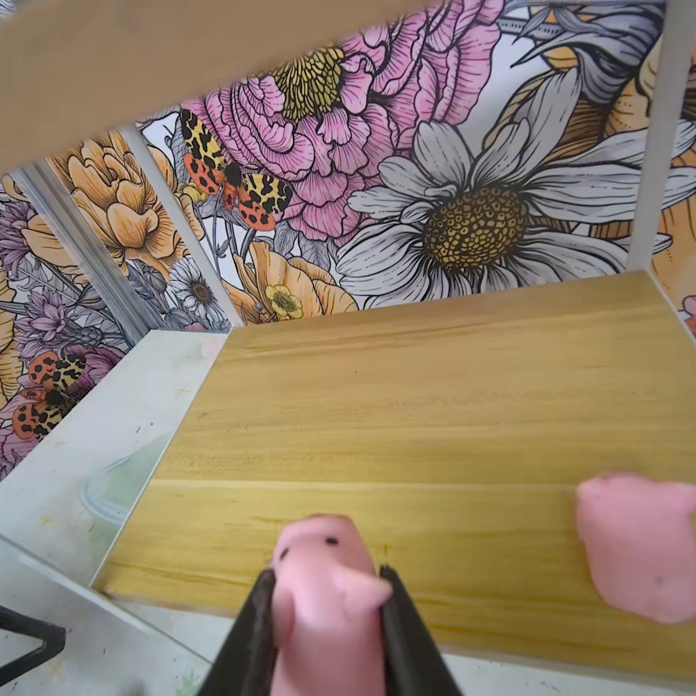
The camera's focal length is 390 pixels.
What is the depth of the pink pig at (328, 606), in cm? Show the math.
Actual size ≈ 2.2 cm
Edge pixels: (272, 605), (380, 607)
Apparent size = √((380 - 272)² + (607 - 605)²) = 108 px
Depth = focal length × actual size / apparent size = 390 × 2.2 / 108 = 7.9 cm
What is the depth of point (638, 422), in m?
0.17
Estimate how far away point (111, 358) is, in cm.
74.8
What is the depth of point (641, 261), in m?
0.23
